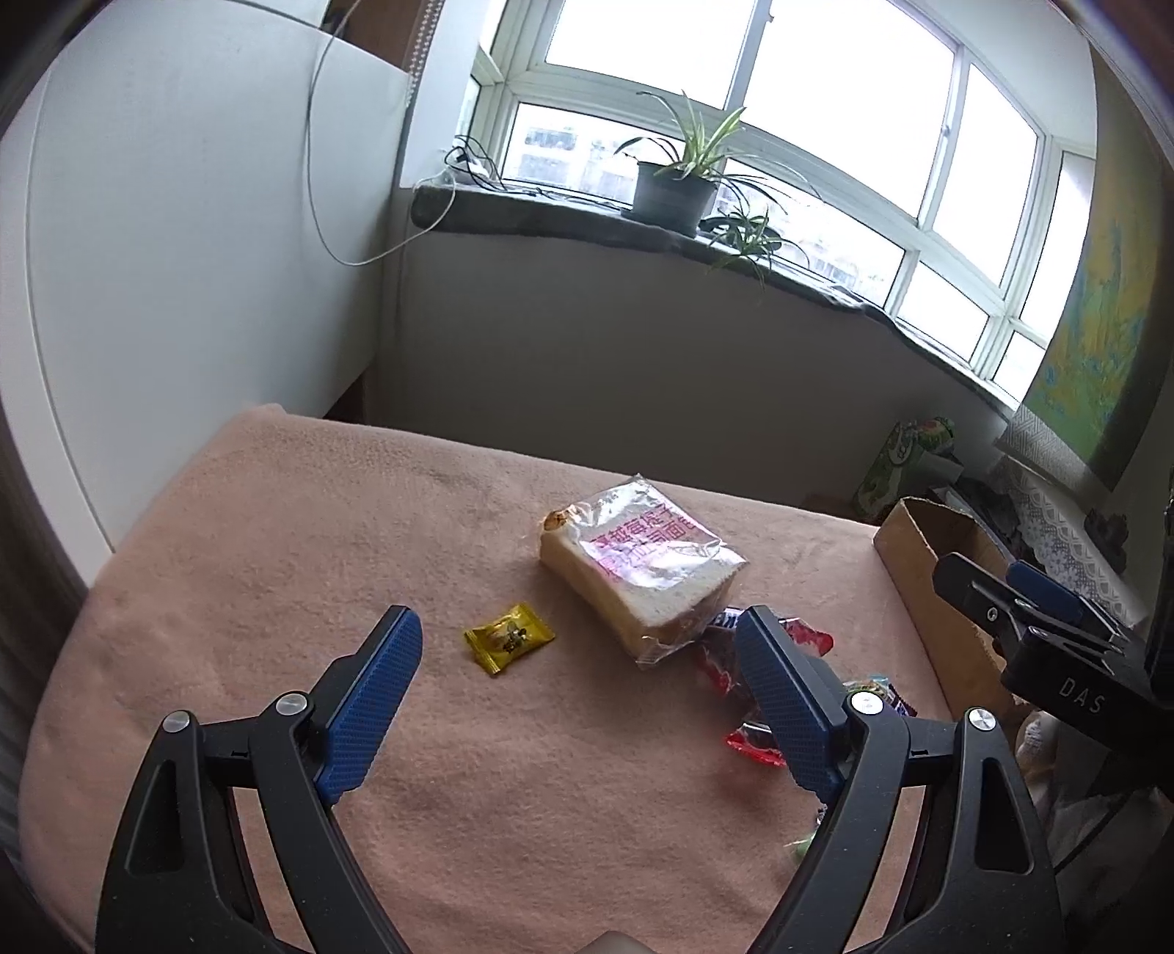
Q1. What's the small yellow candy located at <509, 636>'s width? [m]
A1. About 0.025 metres.

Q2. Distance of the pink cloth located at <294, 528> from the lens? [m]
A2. About 0.263 metres.

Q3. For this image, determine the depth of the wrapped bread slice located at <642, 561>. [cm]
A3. About 25.9 centimetres.

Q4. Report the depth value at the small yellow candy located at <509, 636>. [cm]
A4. About 23.7 centimetres.

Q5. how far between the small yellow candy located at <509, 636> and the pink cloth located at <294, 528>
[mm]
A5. About 167 millimetres.

